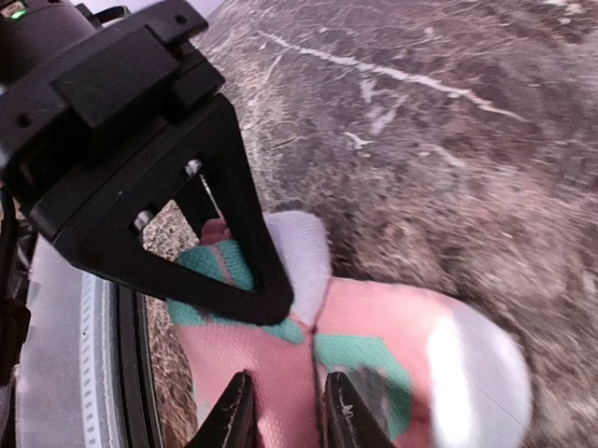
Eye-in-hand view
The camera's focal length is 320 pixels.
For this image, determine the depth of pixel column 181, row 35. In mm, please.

67 mm.

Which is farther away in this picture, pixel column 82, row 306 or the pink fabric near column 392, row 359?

Pixel column 82, row 306.

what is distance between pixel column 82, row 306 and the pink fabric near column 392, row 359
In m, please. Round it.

0.31 m.

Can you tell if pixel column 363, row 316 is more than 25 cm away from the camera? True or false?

False.

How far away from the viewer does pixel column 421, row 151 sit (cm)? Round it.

13 cm.

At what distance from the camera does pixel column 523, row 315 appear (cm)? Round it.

8 cm.

